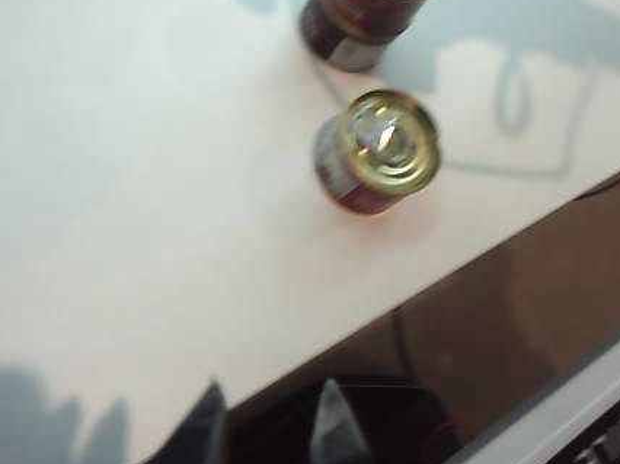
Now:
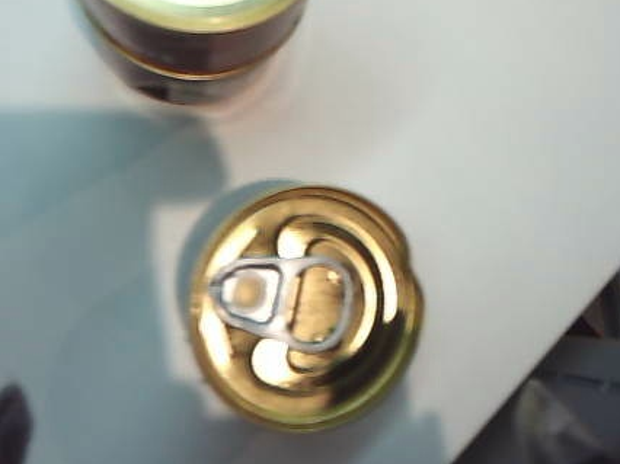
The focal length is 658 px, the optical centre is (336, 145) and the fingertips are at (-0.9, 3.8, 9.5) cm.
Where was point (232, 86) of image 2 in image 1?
[364, 57]
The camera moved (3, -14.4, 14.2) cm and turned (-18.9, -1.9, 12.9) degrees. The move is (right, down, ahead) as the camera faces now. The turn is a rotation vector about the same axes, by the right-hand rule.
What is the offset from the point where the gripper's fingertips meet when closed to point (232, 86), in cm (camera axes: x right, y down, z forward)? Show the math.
Same point in image 1: (364, 57)
Lens distortion: small
With the camera's turn undone = (364, 57) rotated by (18.9, 1.9, -12.9) degrees = (341, -189)
Parallax in y = -189 - 86 = -275 px
Pixels from centre = -189 - 145 = -334 px
Depth = (focal length * move down - pixels from centre * move ahead) / parallax = (658 * (-14.4) - (-334) * 14.2) / (-275) = (-9475.2 - (-4742.8)) / (-275) = -4732.4 / (-275) = 17.2 cm
Right of the camera = (x - centre x) * depth / focal length = (232 - 336) * 17.2 / 658 = -2.7 cm
Down from the camera = (y - centre y) * depth / focal length = (86 - 145) * 17.2 / 658 = -1.5 cm
From the fingertips = (right, down, depth) - fingertips = (-2.7, -1.5, 17.2) - (-0.9, 3.8, 9.5) = (-1.8, -5.3, 7.7) cm
Between the fingers? no
